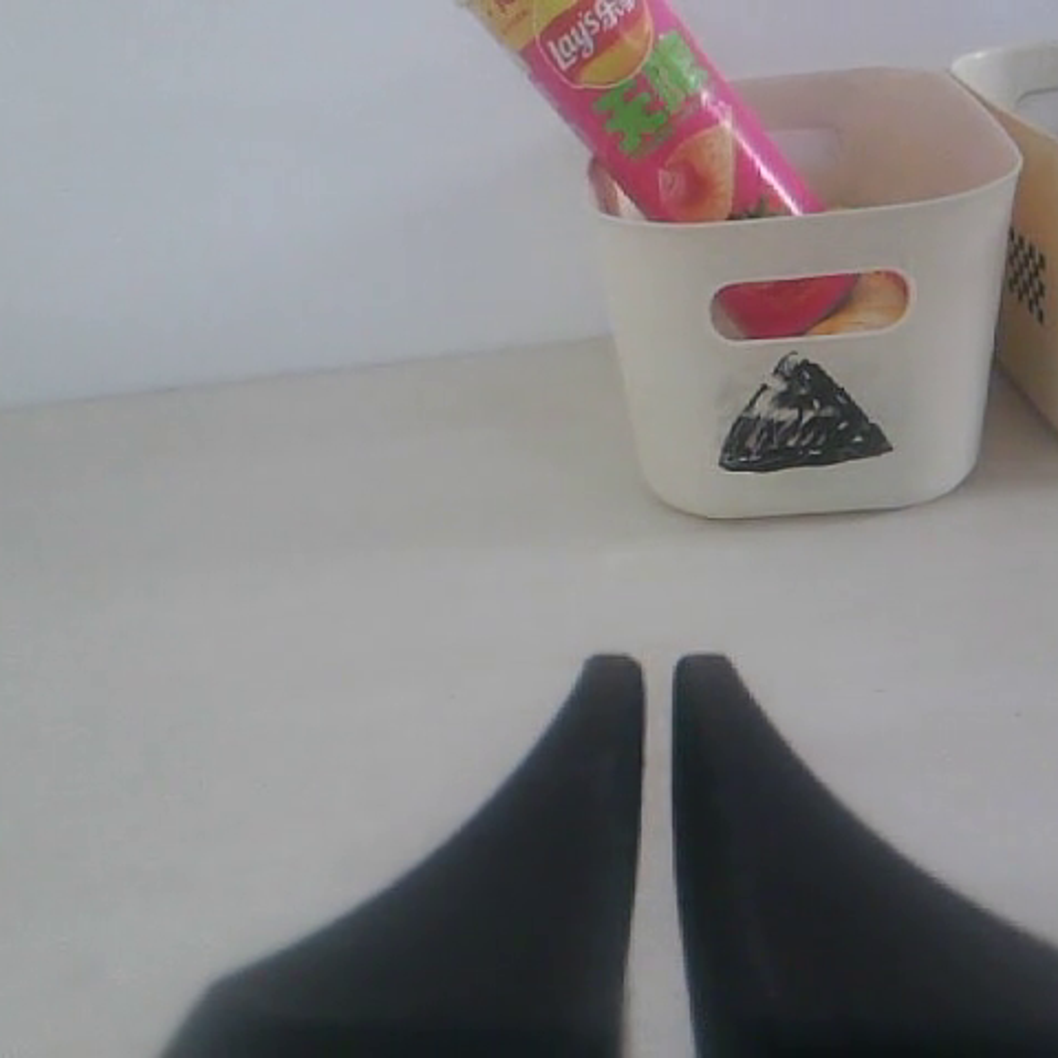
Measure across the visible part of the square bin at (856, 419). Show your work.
True size ≈ 15.7 cm
Edges: (609, 309), (1002, 279)
Size in pixels = √((1002 - 609)² + (309 - 279)²) = 394 px
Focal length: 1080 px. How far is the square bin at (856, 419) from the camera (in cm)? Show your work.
Distance from the camera = focal length · true size / size in pixels = 1080 · 15.7 / 394 = 43.0 cm
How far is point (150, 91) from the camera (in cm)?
58.8
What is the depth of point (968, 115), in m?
0.51
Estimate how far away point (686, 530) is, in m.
0.48
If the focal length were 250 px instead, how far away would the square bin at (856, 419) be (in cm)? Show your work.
Distance from the camera = focal length · true size / size in pixels = 250 · 15.7 / 394 = 10.0 cm
